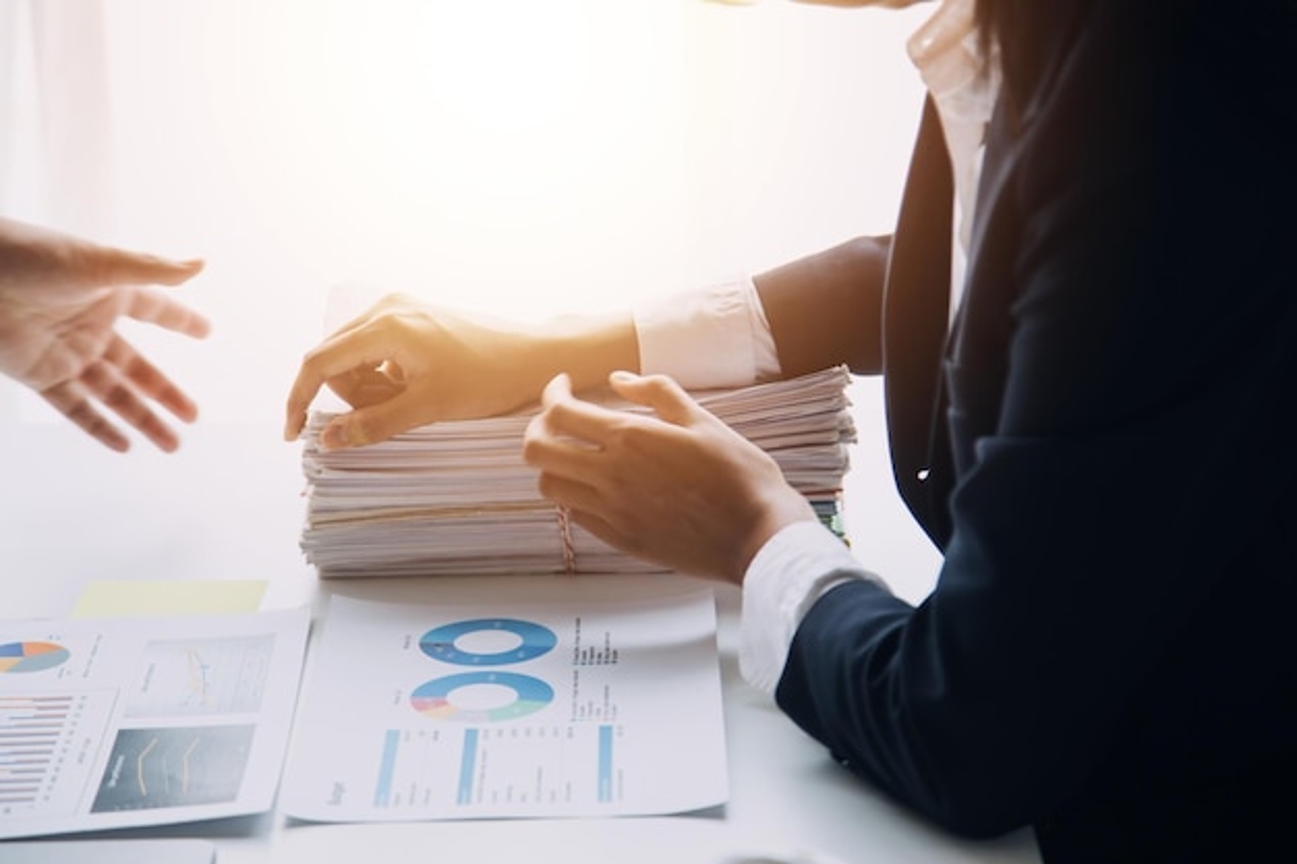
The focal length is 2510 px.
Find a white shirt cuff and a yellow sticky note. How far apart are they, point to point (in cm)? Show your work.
White shirt cuff: at (788, 595), depth ≈ 122.2 cm
Yellow sticky note: at (168, 597), depth ≈ 137.0 cm
Gap in the image plane ≈ 33.0 cm
Depth gap = 137.0 - 122.2 = 14.8 cm
Distance = √(gap in the image plane² + depth gap²) = √(33.0² + 14.8²) = 36.2 cm
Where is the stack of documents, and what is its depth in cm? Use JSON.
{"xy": [504, 504], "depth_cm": 137.3}
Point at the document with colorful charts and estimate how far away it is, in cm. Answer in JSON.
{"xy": [510, 711], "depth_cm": 123.0}
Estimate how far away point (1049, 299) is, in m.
1.089
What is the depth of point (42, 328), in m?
1.508
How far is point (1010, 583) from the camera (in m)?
1.097
